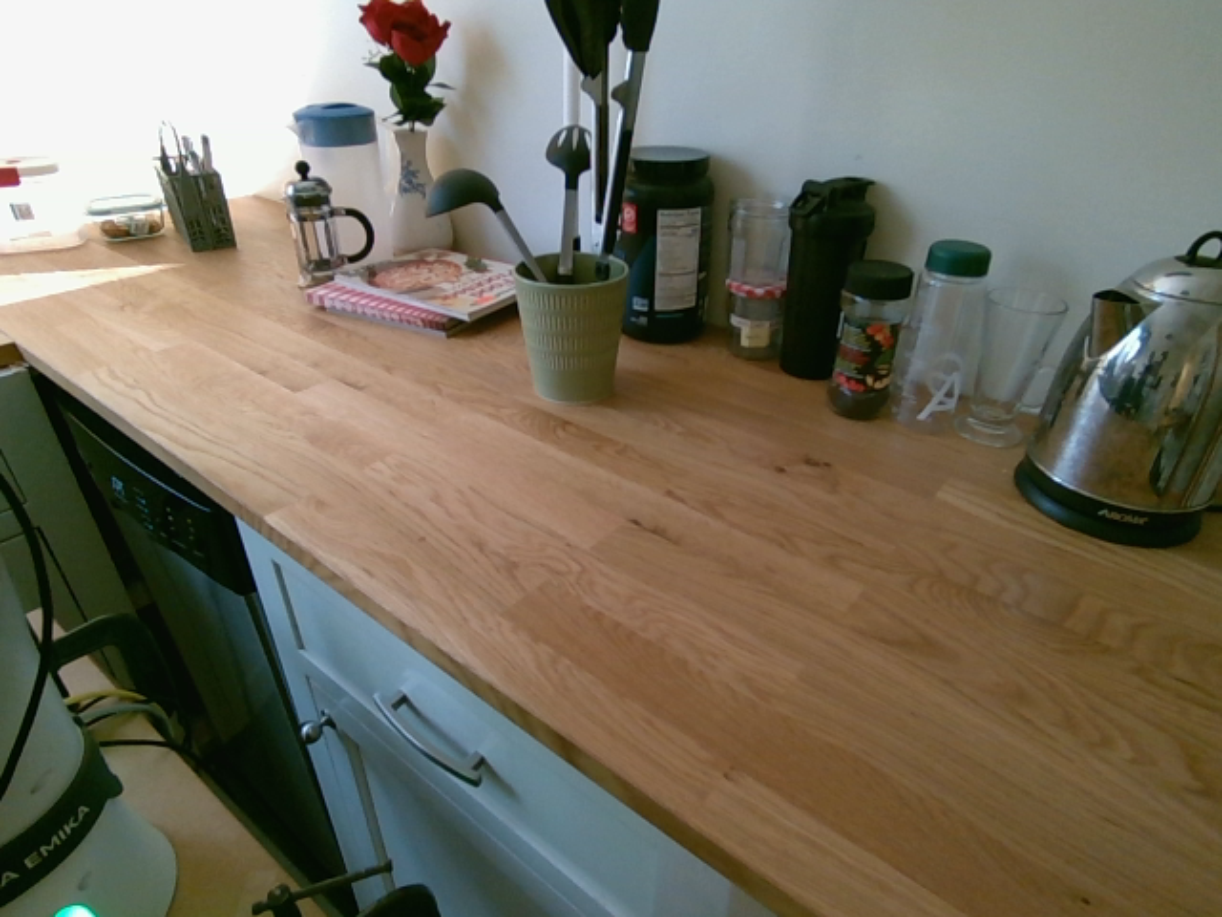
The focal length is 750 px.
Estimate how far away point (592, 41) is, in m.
0.68
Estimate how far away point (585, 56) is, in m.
0.70
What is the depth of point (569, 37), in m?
0.69
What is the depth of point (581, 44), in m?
0.69
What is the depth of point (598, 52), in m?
0.70
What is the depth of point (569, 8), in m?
0.66
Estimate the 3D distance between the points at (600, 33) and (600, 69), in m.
0.03
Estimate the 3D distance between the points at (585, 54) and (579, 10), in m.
0.04
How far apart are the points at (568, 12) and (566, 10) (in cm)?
0.2
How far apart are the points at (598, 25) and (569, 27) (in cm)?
2.6
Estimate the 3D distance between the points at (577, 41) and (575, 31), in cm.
0.9
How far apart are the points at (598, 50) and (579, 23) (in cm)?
3.1
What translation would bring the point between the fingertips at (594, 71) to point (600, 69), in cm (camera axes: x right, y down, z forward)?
0.6, 0.2, -0.8
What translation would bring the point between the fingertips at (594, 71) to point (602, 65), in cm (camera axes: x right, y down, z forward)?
0.7, -0.2, -0.7
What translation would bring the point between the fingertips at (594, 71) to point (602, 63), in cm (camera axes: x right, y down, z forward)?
0.7, -0.3, -0.9
